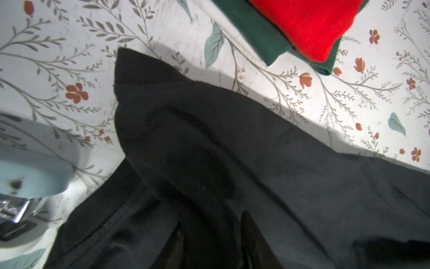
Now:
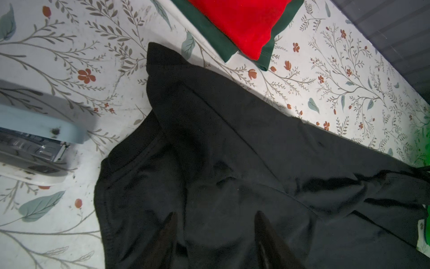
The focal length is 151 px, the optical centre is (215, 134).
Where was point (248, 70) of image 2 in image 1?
[300, 75]
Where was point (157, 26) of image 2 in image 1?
[172, 18]
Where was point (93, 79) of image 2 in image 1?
[85, 97]
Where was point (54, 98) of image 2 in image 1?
[35, 125]
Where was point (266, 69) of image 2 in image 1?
[328, 72]
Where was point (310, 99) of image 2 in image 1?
[393, 114]
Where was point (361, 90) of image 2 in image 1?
out of view
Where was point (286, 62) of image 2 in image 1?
[358, 60]
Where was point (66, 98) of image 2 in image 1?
[50, 124]
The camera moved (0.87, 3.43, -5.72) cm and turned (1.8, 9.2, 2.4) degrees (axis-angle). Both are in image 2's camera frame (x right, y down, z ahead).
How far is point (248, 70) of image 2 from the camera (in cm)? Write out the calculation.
Same point in image 1: (300, 75)
Lens distortion: small, but non-square pixels can throw off triangulation
Depth: about 22.4 cm
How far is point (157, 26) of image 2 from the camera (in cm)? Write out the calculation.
Same point in image 1: (172, 18)
Lens distortion: small, but non-square pixels can throw off triangulation
Depth: about 18.1 cm
